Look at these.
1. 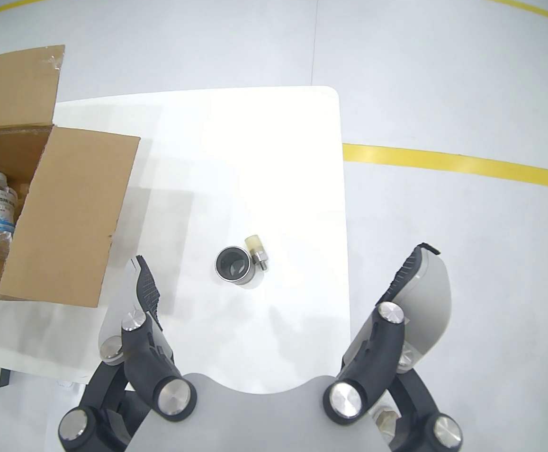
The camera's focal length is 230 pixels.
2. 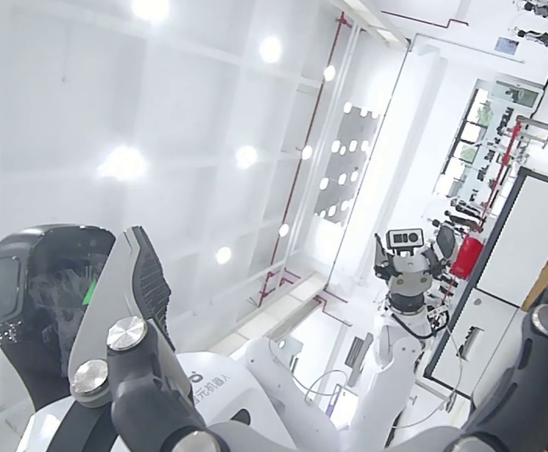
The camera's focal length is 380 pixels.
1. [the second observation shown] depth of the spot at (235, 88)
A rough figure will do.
The camera is 200 inches from the spot at (235, 88).
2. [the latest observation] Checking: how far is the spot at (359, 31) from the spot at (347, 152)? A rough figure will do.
It's about 88 inches.
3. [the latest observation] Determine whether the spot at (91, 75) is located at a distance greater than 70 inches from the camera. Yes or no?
Yes
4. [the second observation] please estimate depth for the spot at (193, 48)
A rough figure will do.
I'd estimate 174 inches.
